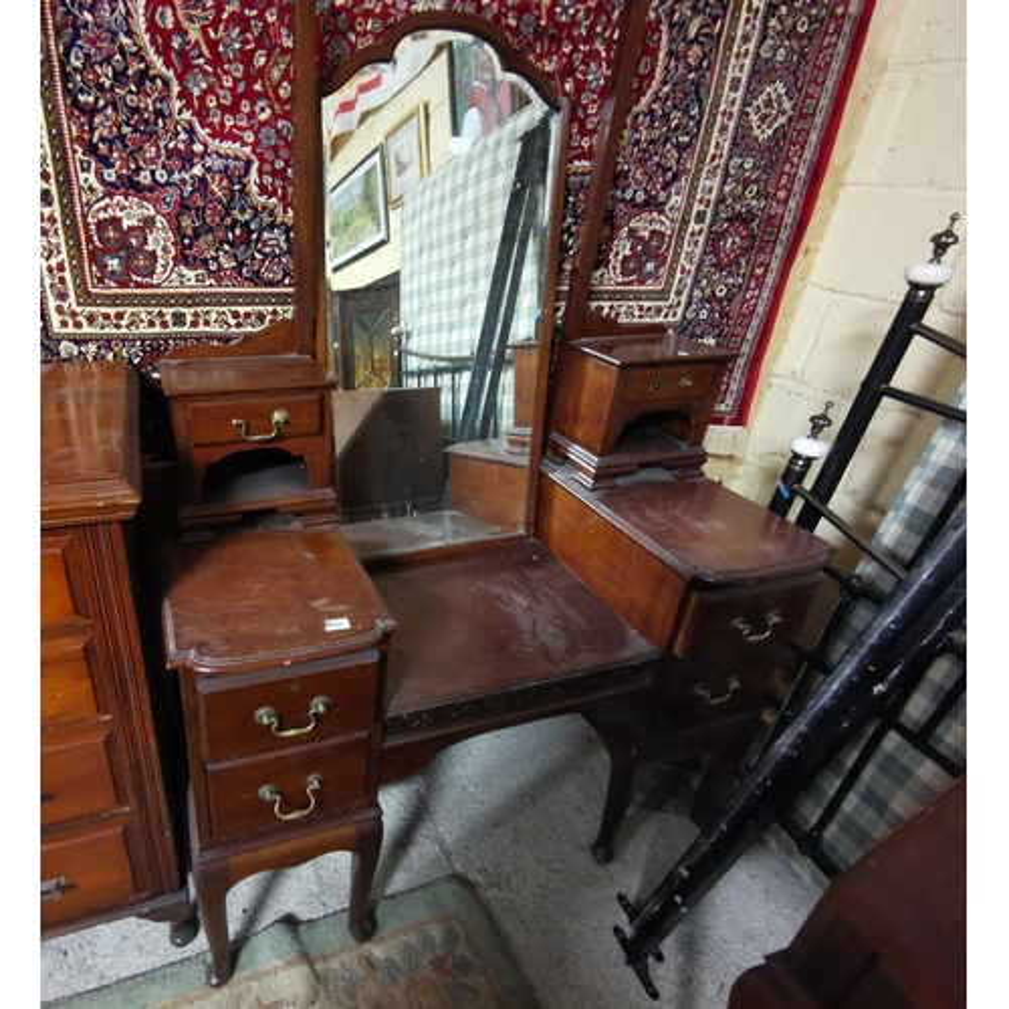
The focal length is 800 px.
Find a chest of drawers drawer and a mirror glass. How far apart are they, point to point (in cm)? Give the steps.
Chest of drawers drawer: at (285, 709), depth ≈ 119.8 cm
Mirror glass: at (434, 291), depth ≈ 152.2 cm
Offset across the image ≈ 73.7 cm
Depth offset = 152.2 − 119.8 = 32.4 cm
Straight-line distance = √(offset across the image² + depth offset²) = √(73.7² + 32.4²) = 80.5 cm
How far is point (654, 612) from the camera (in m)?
1.457
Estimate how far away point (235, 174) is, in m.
1.322
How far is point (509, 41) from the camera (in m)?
1.371
